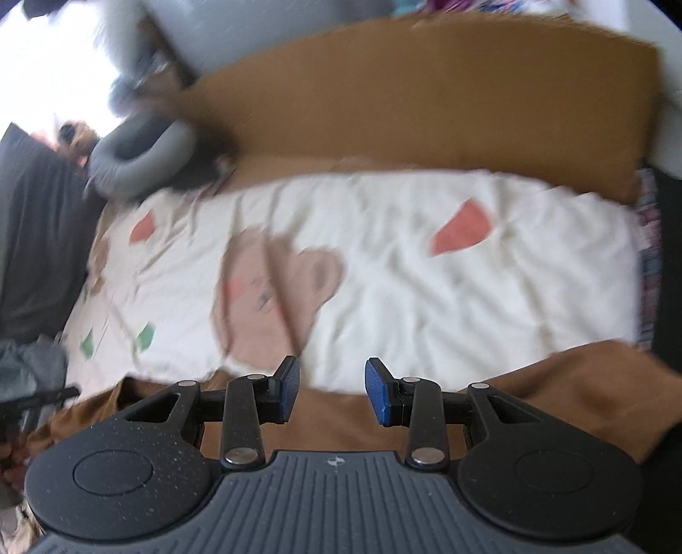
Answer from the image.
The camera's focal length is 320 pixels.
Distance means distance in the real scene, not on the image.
The distance of the point at [211, 137] from the point at [167, 434] is about 0.753 m.
Between the point at [211, 137] and the point at [388, 341], the object deeper in the scene is the point at [211, 137].
Measured from the camera, the point at [167, 434] is 0.058 m away.
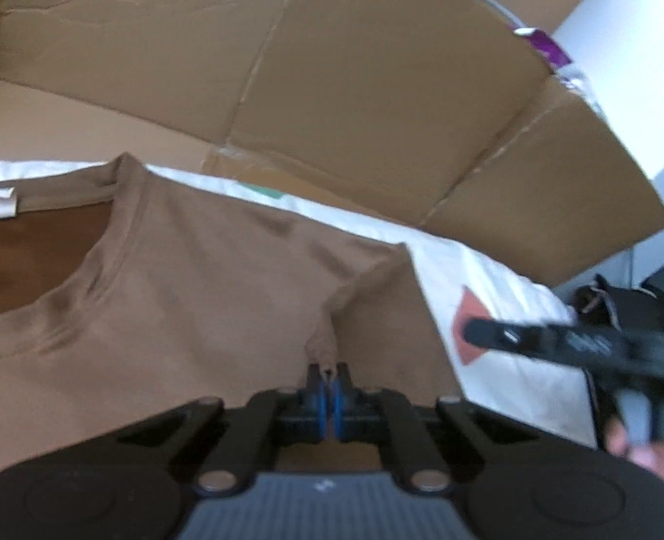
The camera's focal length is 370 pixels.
The distance of the point at [369, 165] from the point at [178, 10] is about 0.202 m.
Between the point at [178, 10] and the point at [96, 411], the object deeper in the scene is the point at [178, 10].
Measured from the camera, the point at [496, 293] is 0.325 m away.
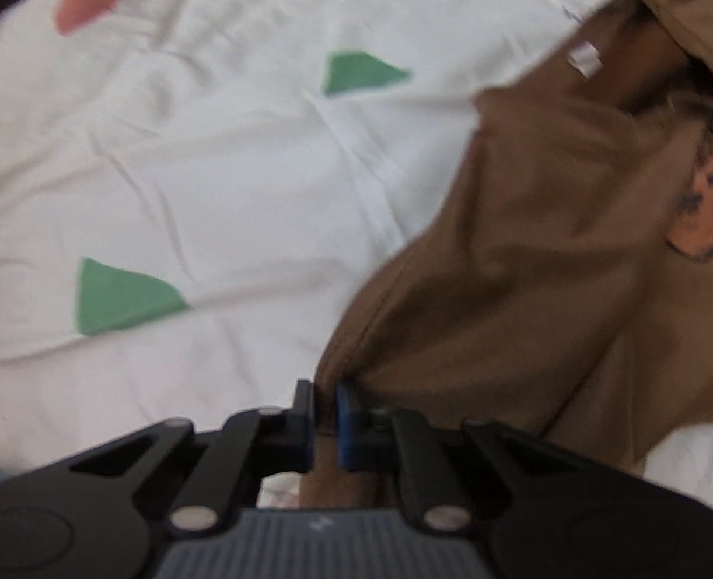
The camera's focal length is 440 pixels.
The distance of the point at [276, 129] from the point at [484, 223] is about 0.123 m.
Between the point at [70, 161] and the point at [518, 265], the object deeper in the scene is the point at [70, 161].
Measured from the camera, the point at [484, 223] is 0.169 m away.
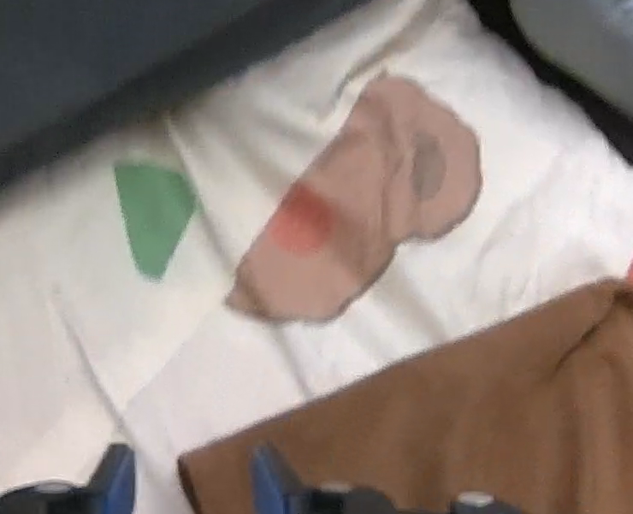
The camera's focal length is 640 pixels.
The distance of the point at [375, 91] from the point at [44, 13] is about 0.157 m.
Between the point at [141, 283] and the point at [600, 264], the object deeper in the scene is the point at [600, 264].
Measured from the camera, the point at [69, 197] is 0.249 m away.
